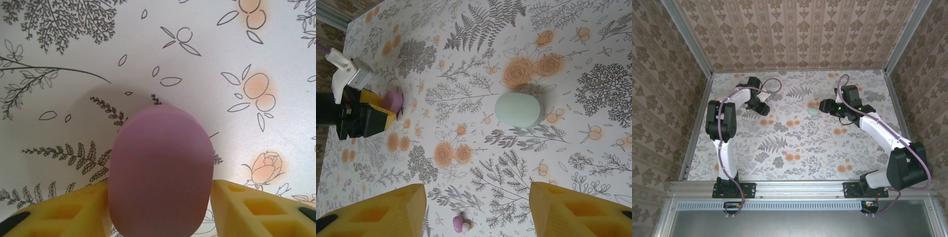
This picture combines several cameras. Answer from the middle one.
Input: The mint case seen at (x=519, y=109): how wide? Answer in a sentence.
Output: I'd say 41 millimeters.
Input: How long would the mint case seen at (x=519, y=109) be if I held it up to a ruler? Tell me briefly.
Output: Maybe 60 millimeters.
